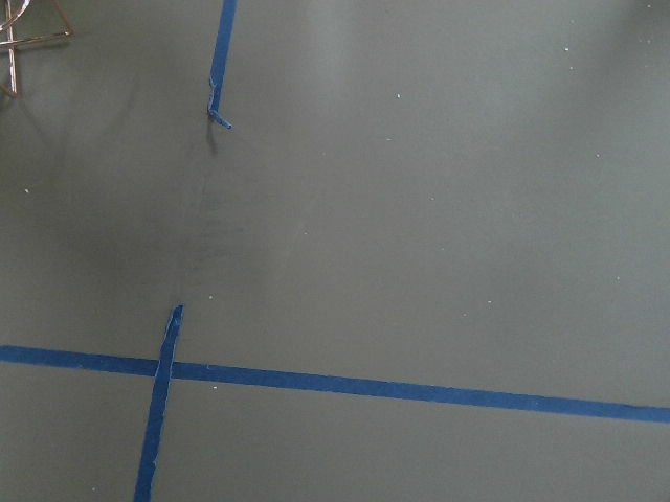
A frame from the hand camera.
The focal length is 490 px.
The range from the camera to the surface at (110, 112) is 34 cm.
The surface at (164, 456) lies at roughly 28 cm from the camera.
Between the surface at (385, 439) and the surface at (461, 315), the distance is 9 cm.
